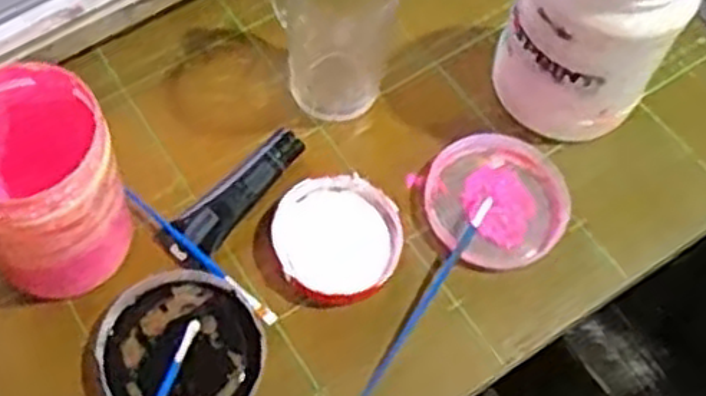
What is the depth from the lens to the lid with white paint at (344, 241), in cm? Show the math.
Edge pixels: (269, 240), (404, 240)
Real size across the view: about 8.6 cm
Size in pixels = 404 - 269 = 135 px
Focal length: about 900 px
Depth = focal length * real size / size in pixels = 900 * 8.6 / 135 = 57.3 cm
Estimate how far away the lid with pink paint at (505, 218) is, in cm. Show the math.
Edge pixels: (420, 203), (571, 203)
Real size across the view: about 10.0 cm
Size in pixels = 571 - 420 = 151 px
Depth = focal length * real size / size in pixels = 900 * 10.0 / 151 = 59.6 cm
